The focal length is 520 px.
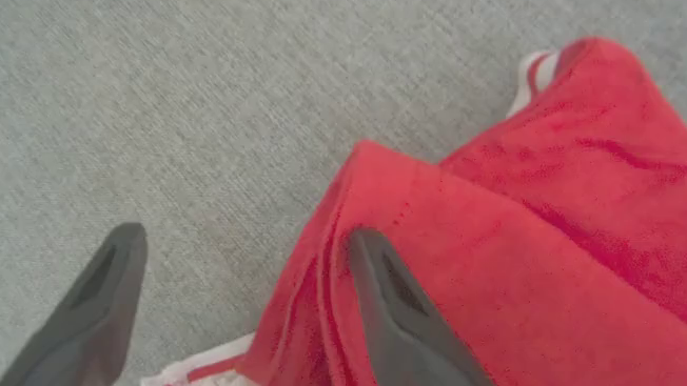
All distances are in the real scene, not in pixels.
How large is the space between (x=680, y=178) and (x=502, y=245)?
0.04 meters

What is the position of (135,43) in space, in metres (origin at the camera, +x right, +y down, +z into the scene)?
(-0.073, -0.054, 0.175)

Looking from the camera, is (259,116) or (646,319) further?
(259,116)

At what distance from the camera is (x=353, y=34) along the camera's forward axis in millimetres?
164

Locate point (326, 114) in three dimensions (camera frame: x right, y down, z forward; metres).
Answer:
(-0.005, -0.024, 0.162)

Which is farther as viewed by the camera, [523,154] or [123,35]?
[123,35]

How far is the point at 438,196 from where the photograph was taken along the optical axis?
0.12 metres

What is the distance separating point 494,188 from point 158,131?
10.7cm

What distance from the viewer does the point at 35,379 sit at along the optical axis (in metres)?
0.07

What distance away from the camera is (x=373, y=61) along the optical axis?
6.38 inches

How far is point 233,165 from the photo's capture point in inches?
6.47

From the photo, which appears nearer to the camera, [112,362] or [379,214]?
[112,362]

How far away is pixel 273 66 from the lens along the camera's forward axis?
0.17 m

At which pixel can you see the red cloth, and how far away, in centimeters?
(606, 257), 12.5 centimeters

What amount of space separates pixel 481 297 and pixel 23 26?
18.8 centimetres

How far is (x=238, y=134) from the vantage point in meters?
0.17

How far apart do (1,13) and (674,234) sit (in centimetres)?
22.8

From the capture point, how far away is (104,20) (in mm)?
178
